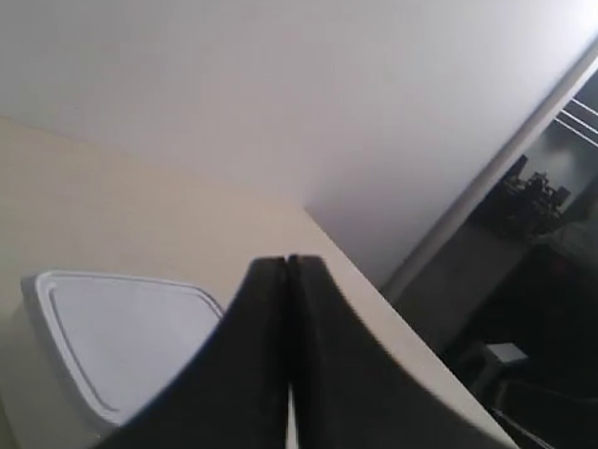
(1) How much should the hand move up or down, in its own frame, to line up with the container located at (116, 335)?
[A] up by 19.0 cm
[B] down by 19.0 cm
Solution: B
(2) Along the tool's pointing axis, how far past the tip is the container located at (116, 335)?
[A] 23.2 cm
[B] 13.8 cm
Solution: A
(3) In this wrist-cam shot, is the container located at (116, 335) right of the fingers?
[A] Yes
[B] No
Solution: B
